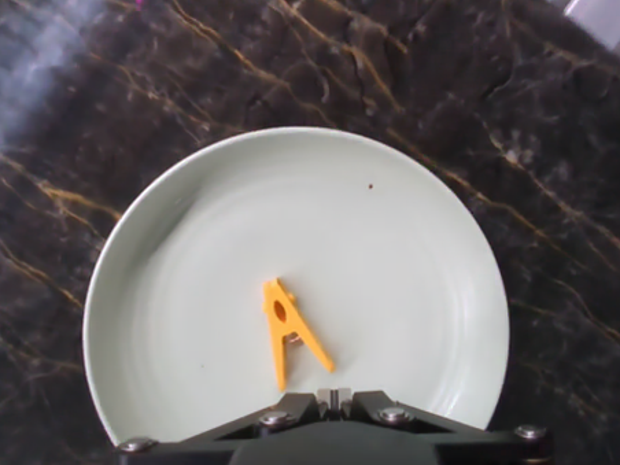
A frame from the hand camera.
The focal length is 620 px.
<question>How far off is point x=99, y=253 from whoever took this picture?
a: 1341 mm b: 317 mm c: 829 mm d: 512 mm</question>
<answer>b</answer>
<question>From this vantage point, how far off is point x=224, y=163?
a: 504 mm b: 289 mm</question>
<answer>b</answer>
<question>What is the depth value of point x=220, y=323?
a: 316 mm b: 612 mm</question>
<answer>a</answer>
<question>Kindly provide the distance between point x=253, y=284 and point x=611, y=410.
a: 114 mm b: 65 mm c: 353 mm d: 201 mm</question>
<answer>d</answer>
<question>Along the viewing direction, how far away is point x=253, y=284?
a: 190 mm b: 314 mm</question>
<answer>b</answer>
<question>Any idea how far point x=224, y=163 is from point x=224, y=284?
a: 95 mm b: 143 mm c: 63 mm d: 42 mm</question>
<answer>c</answer>
